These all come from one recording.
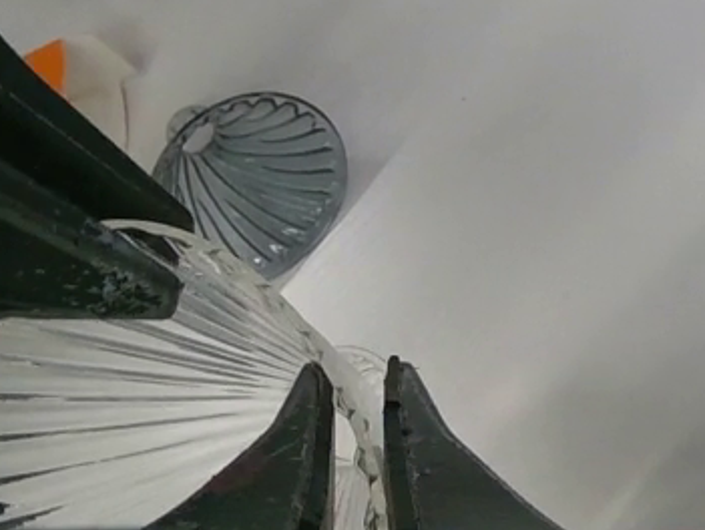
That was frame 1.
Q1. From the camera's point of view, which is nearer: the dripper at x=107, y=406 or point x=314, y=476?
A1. Closer: point x=314, y=476

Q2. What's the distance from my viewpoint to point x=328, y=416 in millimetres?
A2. I'd say 112 millimetres.

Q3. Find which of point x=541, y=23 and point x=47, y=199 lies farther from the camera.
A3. Point x=541, y=23 is further away.

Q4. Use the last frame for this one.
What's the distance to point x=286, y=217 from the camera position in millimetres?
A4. Point x=286, y=217 sits about 446 millimetres away.

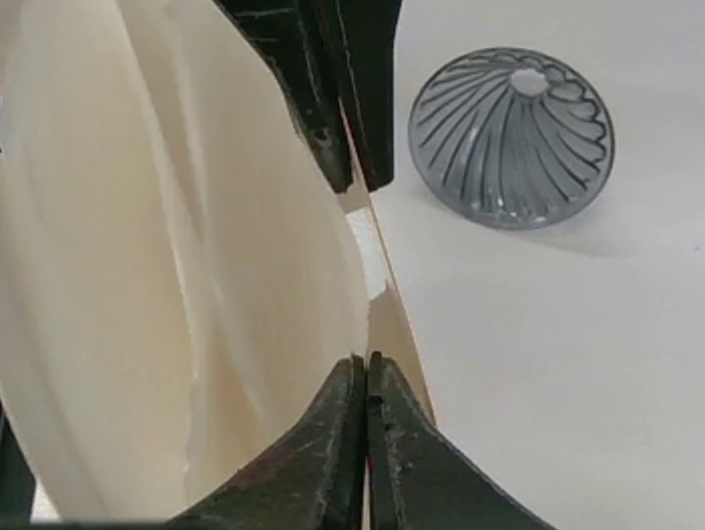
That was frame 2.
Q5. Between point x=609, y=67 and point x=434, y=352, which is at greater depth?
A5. Point x=609, y=67 lies farther out.

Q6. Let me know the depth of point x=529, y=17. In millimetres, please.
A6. 507 millimetres, roughly.

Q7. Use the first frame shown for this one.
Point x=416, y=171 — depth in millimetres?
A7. It's about 429 millimetres away.

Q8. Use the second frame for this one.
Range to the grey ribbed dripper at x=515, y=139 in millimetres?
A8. I'd say 458 millimetres.

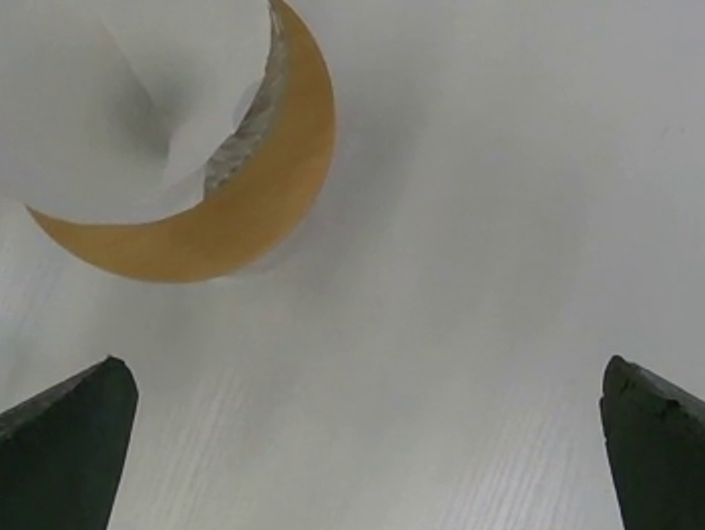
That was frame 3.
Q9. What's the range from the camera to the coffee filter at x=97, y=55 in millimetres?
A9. Somewhere near 266 millimetres.

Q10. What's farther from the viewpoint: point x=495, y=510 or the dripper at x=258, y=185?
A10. Looks like point x=495, y=510.

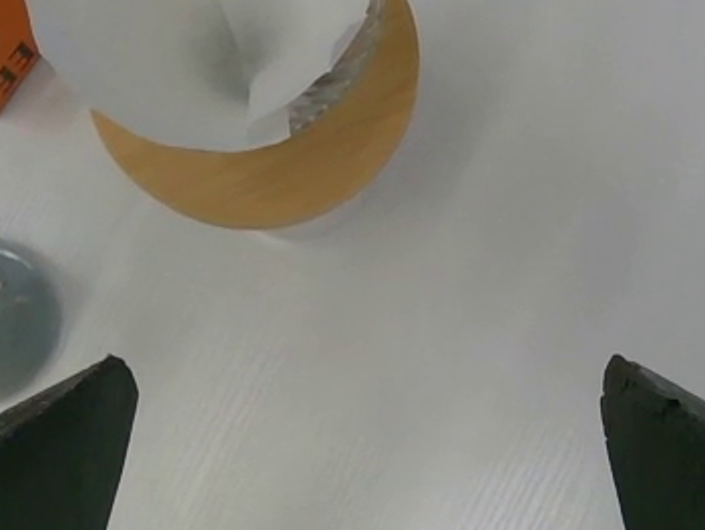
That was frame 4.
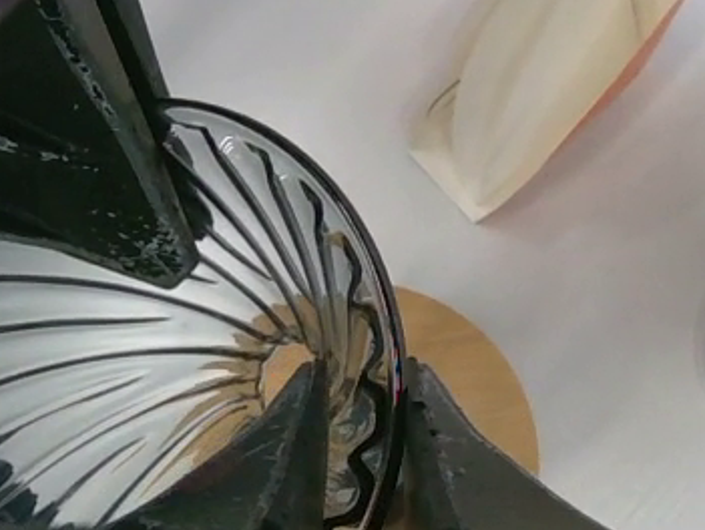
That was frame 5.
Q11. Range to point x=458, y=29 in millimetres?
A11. Depth: 427 millimetres.

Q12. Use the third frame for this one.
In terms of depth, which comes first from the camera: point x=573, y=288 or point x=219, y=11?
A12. Point x=219, y=11 is closer.

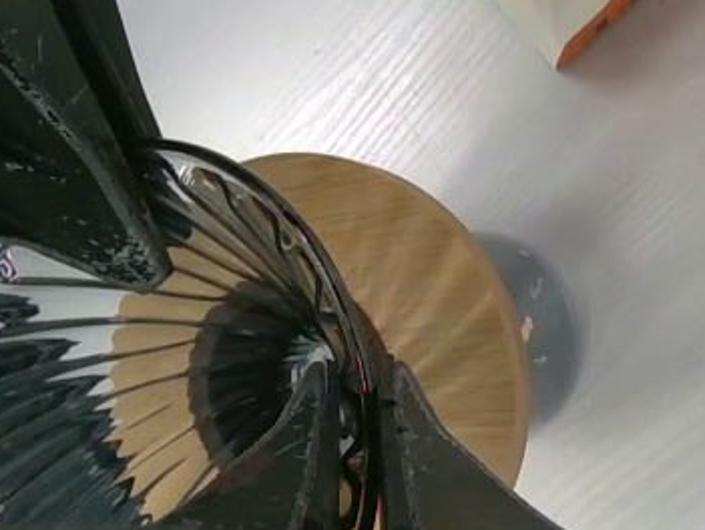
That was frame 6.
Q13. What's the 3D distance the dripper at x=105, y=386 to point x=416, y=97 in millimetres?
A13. Looks like 189 millimetres.

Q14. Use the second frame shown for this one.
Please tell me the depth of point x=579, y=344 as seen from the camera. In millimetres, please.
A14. 427 millimetres or so.

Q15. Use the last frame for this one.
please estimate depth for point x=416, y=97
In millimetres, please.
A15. I'd estimate 334 millimetres.

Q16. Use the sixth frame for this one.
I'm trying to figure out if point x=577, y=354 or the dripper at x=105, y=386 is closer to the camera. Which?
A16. The dripper at x=105, y=386 is nearer the lens.

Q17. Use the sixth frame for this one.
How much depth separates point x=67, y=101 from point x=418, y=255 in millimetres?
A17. It's 50 millimetres deeper.

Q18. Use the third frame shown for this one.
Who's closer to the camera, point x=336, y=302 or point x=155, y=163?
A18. That would be point x=155, y=163.

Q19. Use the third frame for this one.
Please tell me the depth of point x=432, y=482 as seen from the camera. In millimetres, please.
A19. About 406 millimetres.

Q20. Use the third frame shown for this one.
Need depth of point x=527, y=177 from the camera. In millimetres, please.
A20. Somewhere near 426 millimetres.

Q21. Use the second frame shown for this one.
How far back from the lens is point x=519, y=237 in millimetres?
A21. Close to 451 millimetres.

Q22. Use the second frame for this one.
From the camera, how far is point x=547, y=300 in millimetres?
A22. About 437 millimetres.

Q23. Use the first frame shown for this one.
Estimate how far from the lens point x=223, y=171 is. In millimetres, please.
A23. 462 millimetres.

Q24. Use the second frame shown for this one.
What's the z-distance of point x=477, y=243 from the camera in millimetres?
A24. The depth is 448 millimetres.

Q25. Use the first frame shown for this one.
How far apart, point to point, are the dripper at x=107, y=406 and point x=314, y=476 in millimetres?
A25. About 91 millimetres apart.

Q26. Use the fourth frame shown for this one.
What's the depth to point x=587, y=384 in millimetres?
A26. Roughly 401 millimetres from the viewpoint.

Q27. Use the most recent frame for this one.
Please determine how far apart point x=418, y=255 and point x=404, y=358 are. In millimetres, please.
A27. The distance is about 24 millimetres.

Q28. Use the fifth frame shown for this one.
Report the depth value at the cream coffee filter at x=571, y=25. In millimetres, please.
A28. Roughly 317 millimetres.

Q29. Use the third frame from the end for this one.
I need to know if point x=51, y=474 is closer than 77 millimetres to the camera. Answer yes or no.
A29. no

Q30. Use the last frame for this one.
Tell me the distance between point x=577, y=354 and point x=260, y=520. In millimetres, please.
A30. Straight line: 248 millimetres.

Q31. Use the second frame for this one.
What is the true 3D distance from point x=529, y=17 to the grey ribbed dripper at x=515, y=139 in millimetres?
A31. Just about 102 millimetres.

